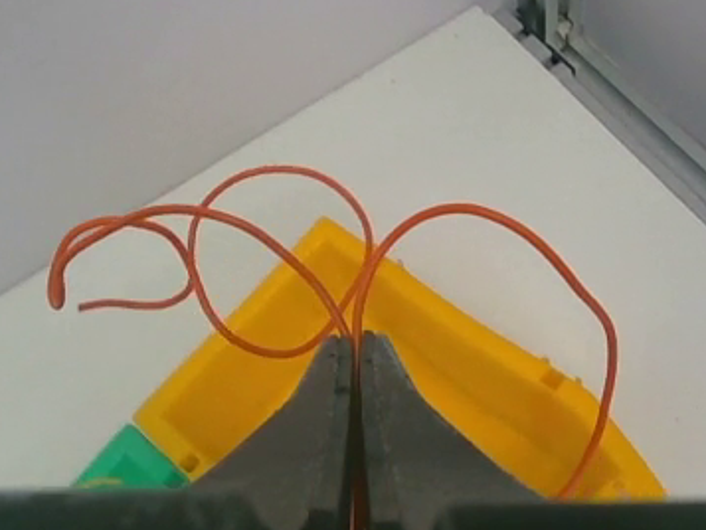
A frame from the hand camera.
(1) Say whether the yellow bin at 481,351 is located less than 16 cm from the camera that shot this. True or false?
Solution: False
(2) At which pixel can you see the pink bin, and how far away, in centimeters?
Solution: I don't see the pink bin anywhere in the frame.
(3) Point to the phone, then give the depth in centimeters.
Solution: There isn't a phone in this view.
